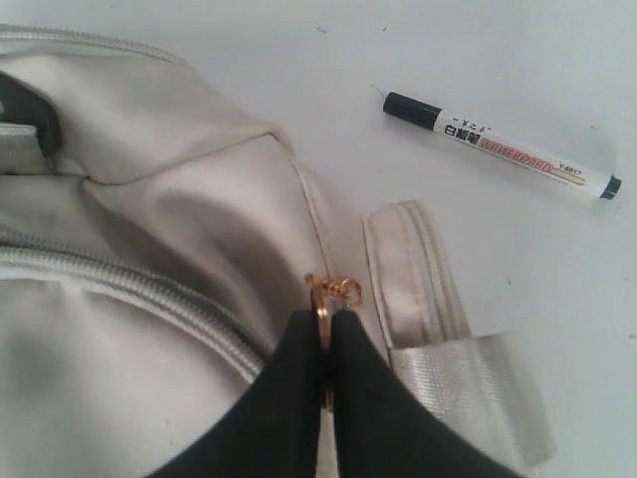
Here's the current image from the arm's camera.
distance camera the surface at 456,129
Tell me briefly. Answer: Roughly 0.286 m.
How far apart are the surface at 381,436 and the surface at 525,251 in real space, point to point? Tell me briefly. Answer: Approximately 0.232 m.
Compare the surface at 348,16 with the surface at 525,251: which one is closer to the camera? Tell me briefly. Answer: The nearer one is the surface at 525,251.
Quick one: depth of the surface at 340,151? Tell me briefly. Answer: It's about 0.310 m away.
Give me the range from the camera to the surface at 381,436. Tell me briefly. Answer: Maybe 0.068 m.
how much further back is the surface at 454,64 compared to the surface at 578,183
Tell me briefly. Answer: 0.041 m.
What distance is there between the surface at 456,129 and the surface at 340,151? Tell me briefly. Answer: Just about 0.071 m.
